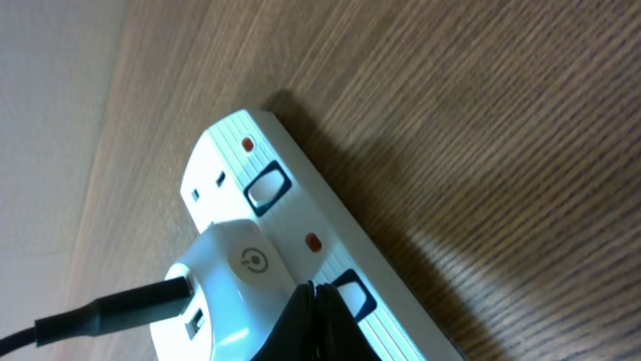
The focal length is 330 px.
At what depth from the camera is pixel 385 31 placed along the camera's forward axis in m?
0.120

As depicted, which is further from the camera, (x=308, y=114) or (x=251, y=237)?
(x=308, y=114)

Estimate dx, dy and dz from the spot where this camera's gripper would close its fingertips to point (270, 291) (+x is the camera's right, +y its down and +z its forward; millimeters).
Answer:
(-14, -1, 5)

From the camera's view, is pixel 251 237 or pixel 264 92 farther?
pixel 264 92

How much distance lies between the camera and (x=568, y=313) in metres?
0.087

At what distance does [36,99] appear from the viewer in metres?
0.299

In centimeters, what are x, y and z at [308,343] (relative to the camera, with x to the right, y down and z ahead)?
(-0.2, 3.3, 6.6)

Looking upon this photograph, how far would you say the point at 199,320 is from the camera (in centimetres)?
10.5

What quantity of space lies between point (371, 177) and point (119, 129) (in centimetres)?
28.2

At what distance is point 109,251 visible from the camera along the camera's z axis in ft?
1.119

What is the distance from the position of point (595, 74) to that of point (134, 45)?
0.314 m

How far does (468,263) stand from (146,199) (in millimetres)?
254

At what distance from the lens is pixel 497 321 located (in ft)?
0.322

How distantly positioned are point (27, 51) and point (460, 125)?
0.347m

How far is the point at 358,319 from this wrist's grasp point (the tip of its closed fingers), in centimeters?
2.1

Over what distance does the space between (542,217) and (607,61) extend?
42mm

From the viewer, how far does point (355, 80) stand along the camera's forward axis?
0.426 feet

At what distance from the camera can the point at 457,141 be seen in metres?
0.105

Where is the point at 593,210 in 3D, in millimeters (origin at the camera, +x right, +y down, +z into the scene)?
(71, 8, 83)

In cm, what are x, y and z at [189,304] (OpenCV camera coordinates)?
(-4.1, 4.0, 10.3)

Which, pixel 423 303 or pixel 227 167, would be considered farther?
pixel 227 167

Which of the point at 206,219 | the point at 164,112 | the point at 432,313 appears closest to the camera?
the point at 432,313

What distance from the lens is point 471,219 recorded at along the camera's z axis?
0.337 ft

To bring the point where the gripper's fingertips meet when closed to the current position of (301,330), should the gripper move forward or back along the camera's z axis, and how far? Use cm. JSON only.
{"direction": "back", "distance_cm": 2.9}

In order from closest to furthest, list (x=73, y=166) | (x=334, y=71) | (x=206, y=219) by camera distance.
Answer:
(x=334, y=71)
(x=206, y=219)
(x=73, y=166)

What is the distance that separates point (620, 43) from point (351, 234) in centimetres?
9.1

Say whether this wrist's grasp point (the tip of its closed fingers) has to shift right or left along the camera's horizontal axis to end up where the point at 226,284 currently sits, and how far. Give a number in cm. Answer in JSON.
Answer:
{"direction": "left", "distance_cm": 2.7}
